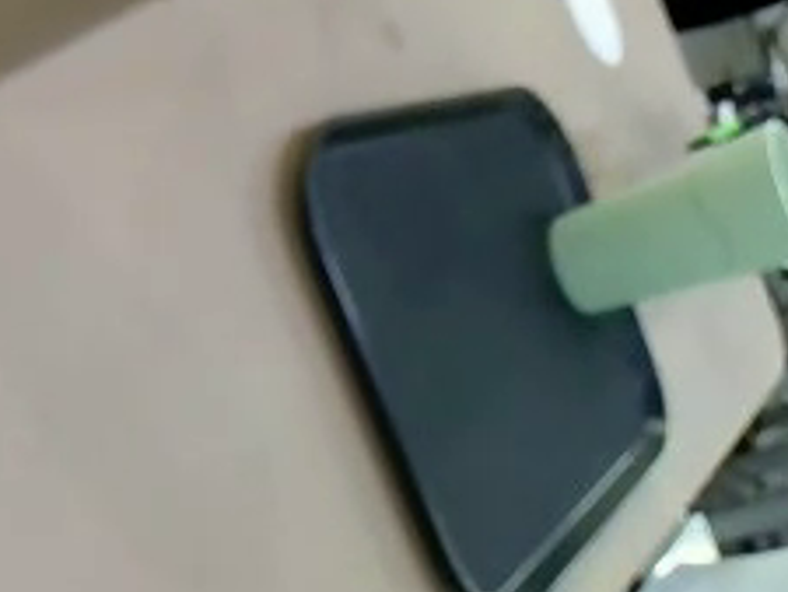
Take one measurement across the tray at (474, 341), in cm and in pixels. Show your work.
Actual size: about 26.0 cm
Edge pixels: (403, 109), (574, 550)
Size in the image = sqrt((574 - 403)^2 + (550 - 109)^2) = 473 px
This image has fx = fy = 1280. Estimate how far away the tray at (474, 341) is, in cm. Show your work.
Distance = focal length * actual size / size in the image = 1280 * 26.0 / 473 = 70.4 cm
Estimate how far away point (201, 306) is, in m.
0.496
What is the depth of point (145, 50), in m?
0.498
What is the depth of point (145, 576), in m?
0.432
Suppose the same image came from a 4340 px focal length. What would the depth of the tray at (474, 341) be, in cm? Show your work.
Distance = focal length * actual size / size in the image = 4340 * 26.0 / 473 = 238.6 cm
